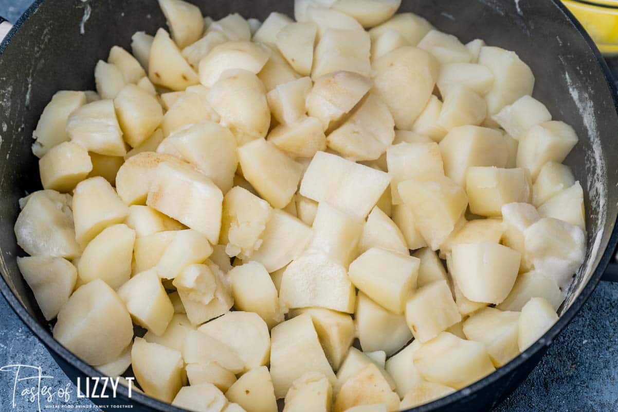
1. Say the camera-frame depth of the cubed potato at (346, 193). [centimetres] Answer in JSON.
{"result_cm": 43.2}
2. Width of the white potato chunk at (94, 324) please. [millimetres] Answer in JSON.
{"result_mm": 35}
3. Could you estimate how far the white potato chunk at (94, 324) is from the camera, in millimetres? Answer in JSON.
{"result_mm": 384}
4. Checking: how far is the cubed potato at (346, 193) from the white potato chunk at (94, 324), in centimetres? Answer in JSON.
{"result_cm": 13.0}
